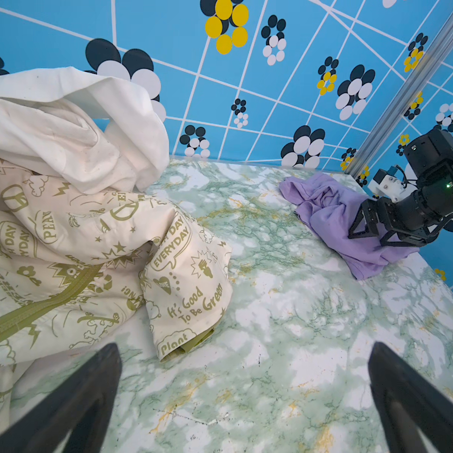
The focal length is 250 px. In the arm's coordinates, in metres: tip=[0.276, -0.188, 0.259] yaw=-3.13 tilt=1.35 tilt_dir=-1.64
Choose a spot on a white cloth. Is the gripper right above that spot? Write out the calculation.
White cloth: at (53, 129)
Going straight down, the gripper lands: below the picture
Offset right in the picture ≈ -0.178 m
Offset up in the picture ≈ 0.223 m
Picture right, in the arm's axes = (cos(yaw), sin(yaw)) = (cos(-3.13), sin(-3.13)) = (-1.000, -0.012)
Picture up, in the arm's axes = (-sin(yaw), cos(yaw)) = (0.012, -1.000)
Move = offset right · picture right + offset up · picture up = -0.178 · (-1.000, -0.012) + 0.223 · (0.012, -1.000) = (0.181, -0.221) m
New position = tip + move = (0.276, -0.188) + (0.181, -0.221) = (0.457, -0.409) m
Length of the move = √(0.181² + (-0.221)²) = 0.286 m
Lined up (within 0.02 m)? 0.286 ≥ 0.02, so no
